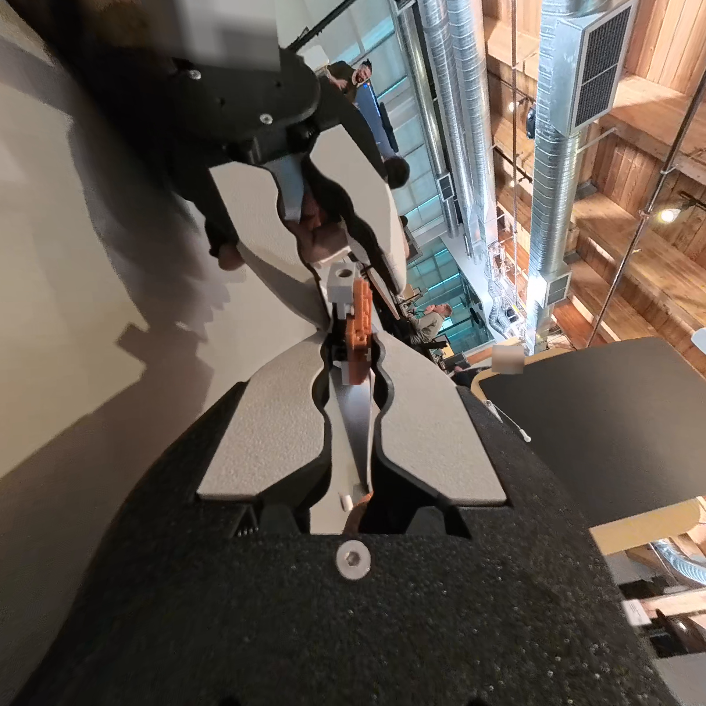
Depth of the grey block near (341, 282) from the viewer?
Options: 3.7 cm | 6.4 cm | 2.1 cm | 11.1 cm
11.1 cm
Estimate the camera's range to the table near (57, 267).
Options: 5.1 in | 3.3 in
5.1 in
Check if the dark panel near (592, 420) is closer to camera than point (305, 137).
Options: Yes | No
No
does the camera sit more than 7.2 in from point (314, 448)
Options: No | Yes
No
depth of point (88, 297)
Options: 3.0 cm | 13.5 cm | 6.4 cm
13.5 cm
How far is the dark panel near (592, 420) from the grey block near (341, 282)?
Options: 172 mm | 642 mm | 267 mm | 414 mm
642 mm
